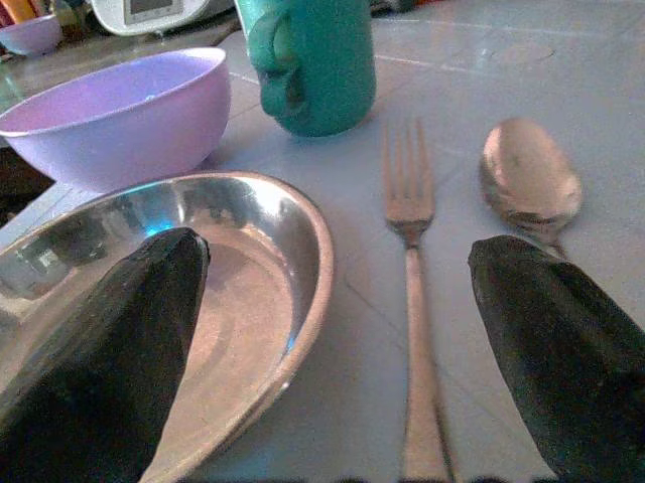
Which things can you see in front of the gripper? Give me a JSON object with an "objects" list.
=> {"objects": ["shiny metal dish", "purple bowl", "green mug", "fork", "spoon", "white device with a small screen"]}
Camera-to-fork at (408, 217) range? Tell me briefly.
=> Approximately 7.2 inches.
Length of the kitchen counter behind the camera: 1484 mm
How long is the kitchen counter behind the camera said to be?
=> 1484 mm
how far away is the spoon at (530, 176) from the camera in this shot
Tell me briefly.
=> Roughly 6.6 inches.
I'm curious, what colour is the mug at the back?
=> The mug is green.
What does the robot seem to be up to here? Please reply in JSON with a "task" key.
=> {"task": "reaching toward tableware on a surface, possibly to pick up or arrange an item"}
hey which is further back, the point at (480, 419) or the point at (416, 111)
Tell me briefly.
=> The point at (416, 111), by depth.
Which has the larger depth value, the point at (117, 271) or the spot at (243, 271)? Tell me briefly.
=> The spot at (243, 271) lies farther out.
